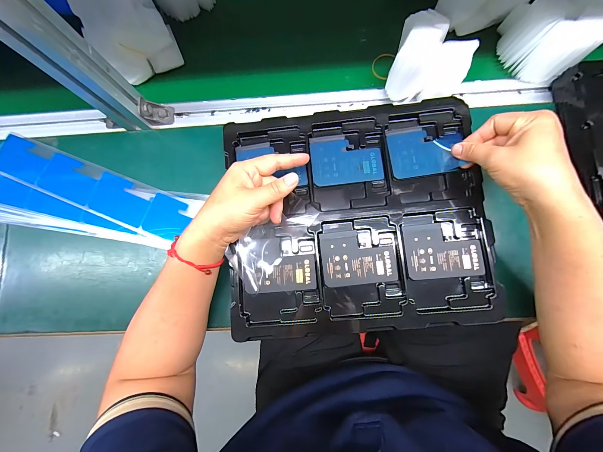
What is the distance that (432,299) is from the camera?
31.2 cm

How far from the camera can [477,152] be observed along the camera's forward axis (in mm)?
290

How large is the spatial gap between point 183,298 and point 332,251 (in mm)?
181

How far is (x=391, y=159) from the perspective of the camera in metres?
0.34

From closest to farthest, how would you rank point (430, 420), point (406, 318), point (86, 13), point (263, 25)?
point (430, 420) < point (406, 318) < point (86, 13) < point (263, 25)

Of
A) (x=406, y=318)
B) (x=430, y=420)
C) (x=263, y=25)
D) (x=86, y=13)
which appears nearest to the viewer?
(x=430, y=420)

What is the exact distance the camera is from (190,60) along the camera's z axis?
45.6 centimetres

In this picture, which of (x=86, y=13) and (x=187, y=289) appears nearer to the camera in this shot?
(x=187, y=289)

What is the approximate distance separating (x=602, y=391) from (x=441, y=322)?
141 millimetres

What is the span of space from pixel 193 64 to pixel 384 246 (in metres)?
0.44

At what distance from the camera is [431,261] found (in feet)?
1.04

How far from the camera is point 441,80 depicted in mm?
362

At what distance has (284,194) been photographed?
27.8cm

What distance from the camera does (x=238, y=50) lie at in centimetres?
48.4

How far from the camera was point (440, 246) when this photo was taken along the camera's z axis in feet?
1.05

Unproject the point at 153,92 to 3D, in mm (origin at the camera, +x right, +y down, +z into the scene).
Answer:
(-245, -222, 438)

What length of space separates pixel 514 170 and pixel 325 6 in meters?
0.43

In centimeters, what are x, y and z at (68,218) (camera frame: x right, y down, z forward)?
(-34.4, -1.2, 39.0)

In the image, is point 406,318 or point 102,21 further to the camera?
point 102,21

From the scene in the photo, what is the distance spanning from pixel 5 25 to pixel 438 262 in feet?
1.59

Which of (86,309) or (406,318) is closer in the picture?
(406,318)

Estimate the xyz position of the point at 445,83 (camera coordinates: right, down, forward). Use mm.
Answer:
(199, -196, 364)

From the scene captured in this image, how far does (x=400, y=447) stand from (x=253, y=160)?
0.30 meters
